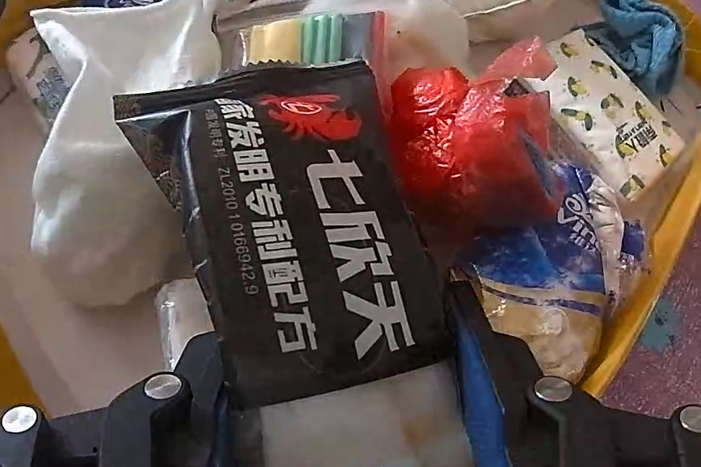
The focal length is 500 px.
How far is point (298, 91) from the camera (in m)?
0.120
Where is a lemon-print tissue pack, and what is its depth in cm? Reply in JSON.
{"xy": [602, 111], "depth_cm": 17.6}
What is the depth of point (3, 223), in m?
0.144
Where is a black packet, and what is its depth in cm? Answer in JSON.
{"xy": [314, 271], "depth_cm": 9.6}
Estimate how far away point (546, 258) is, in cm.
13.2
